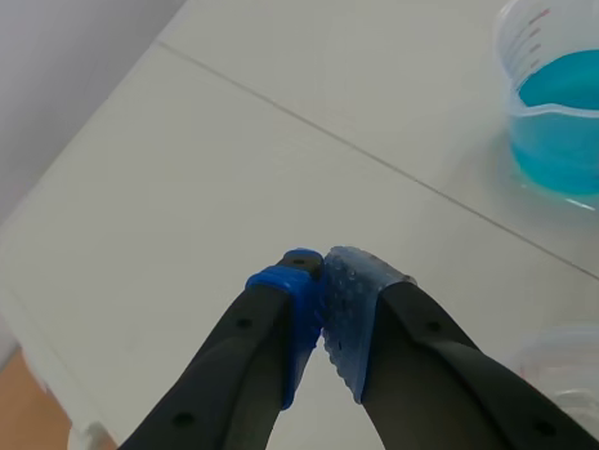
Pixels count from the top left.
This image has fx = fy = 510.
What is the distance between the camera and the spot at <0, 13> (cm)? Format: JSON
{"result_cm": 48.7}
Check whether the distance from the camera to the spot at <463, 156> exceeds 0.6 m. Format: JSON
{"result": false}
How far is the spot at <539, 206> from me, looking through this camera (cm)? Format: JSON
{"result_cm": 29.1}
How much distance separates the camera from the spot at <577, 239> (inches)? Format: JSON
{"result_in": 10.9}
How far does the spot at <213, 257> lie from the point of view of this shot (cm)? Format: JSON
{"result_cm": 35.7}
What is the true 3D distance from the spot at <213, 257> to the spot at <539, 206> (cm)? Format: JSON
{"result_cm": 20.9}
